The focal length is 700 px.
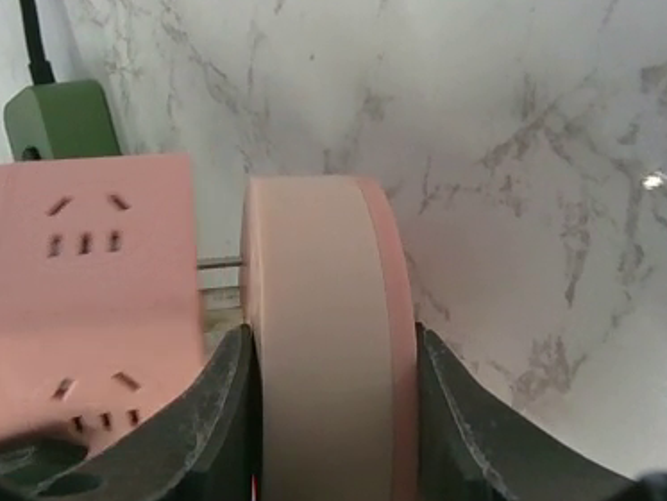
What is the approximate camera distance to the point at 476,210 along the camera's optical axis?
177 mm

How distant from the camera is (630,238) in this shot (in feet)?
0.488

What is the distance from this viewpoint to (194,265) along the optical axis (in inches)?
6.10

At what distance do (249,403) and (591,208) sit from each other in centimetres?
8.7

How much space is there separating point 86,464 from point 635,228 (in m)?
0.118

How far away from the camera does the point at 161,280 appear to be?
0.151 metres

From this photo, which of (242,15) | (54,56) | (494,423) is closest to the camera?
(494,423)

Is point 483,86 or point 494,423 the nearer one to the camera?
point 494,423

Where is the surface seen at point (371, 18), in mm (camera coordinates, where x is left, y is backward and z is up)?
(-10, -187, 62)

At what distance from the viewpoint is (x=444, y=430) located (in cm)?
9.9

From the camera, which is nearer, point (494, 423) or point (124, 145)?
point (494, 423)

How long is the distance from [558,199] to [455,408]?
0.254 ft

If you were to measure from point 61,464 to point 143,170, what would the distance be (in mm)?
72

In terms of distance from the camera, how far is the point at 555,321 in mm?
167

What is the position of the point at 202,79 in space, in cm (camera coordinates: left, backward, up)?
(4.6, -24.9, 6.1)

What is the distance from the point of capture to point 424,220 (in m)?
0.190

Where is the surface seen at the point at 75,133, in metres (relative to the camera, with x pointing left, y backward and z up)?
(0.107, -0.294, 0.049)

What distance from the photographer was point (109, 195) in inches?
6.69

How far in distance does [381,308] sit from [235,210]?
13.4 centimetres

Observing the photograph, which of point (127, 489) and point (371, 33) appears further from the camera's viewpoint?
point (371, 33)

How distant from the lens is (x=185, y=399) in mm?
105

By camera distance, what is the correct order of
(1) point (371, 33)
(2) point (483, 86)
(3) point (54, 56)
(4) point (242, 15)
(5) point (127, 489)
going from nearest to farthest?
1. (5) point (127, 489)
2. (2) point (483, 86)
3. (1) point (371, 33)
4. (4) point (242, 15)
5. (3) point (54, 56)
